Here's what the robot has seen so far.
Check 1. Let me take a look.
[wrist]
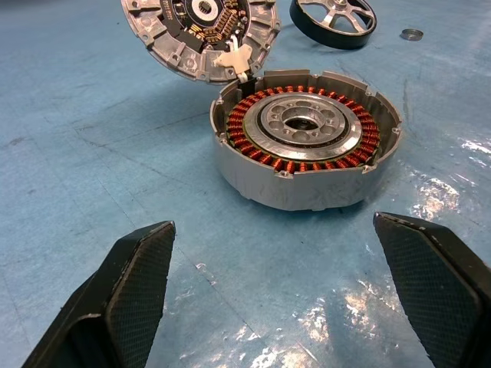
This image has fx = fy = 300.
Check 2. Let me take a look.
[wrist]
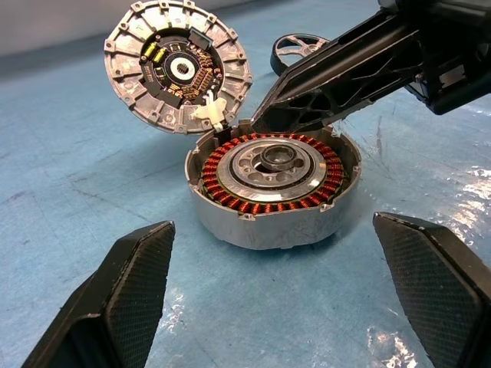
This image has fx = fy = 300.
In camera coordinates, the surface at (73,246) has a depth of 167 millimeters.
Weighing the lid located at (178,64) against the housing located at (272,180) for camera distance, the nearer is the housing.
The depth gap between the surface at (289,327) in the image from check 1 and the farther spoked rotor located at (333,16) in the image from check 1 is 164 millimeters.
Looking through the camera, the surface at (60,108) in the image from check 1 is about 213 millimeters away.
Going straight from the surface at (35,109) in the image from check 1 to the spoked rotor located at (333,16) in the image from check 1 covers 262 millimeters.
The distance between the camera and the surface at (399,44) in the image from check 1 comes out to 283 millimeters.
